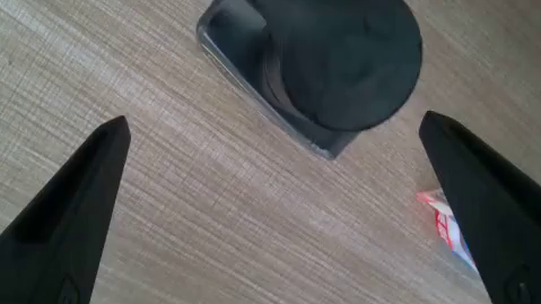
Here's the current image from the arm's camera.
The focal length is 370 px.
[INFO] camera-nearest of pixel (51, 48) and pixel (372, 224): pixel (51, 48)
[INFO] camera-nearest of pixel (526, 118) and pixel (63, 0): pixel (63, 0)
[INFO] range to pixel (426, 289): 0.279 m
[INFO] pixel (354, 295) depth estimate: 0.267 m
[INFO] distance from camera to pixel (322, 301): 0.262 m
[INFO] straight-line distance pixel (63, 0) to pixel (51, 48): 0.026 m
[INFO] pixel (322, 301) → pixel (426, 289) length: 0.079 m
